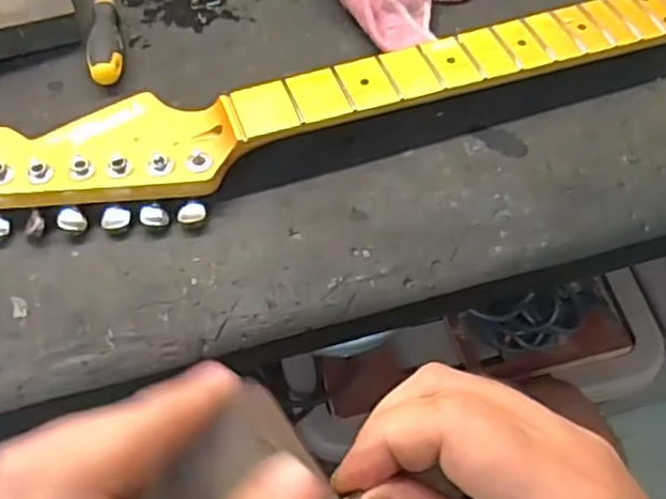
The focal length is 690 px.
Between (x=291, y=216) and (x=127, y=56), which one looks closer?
(x=291, y=216)

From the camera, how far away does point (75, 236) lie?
1.392ft

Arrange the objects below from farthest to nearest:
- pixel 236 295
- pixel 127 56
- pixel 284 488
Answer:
pixel 127 56 → pixel 236 295 → pixel 284 488

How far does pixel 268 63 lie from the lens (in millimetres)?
499

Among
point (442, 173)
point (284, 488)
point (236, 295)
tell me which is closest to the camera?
point (284, 488)

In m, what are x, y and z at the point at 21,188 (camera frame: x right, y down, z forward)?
(-0.188, -0.037, 0.416)

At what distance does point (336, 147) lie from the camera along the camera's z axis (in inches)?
18.30

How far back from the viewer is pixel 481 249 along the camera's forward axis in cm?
42.5

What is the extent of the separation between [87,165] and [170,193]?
5.2cm

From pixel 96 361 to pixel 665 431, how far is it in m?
1.013

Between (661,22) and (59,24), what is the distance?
16.88 inches

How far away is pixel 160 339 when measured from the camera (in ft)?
1.291

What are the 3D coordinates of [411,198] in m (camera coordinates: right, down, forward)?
(0.051, -0.033, 0.443)

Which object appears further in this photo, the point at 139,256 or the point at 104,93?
the point at 104,93

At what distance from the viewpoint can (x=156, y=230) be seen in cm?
42.6

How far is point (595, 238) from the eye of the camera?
433mm

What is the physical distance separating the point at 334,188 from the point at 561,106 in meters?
0.172

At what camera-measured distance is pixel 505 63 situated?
45.8 cm

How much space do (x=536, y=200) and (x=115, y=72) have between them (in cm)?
29.9

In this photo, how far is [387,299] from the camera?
41.1 cm

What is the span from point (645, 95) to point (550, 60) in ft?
0.263

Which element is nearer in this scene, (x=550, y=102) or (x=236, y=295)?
(x=236, y=295)

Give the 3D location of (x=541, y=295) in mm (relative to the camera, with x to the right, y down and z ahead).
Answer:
(222, 49, 728)
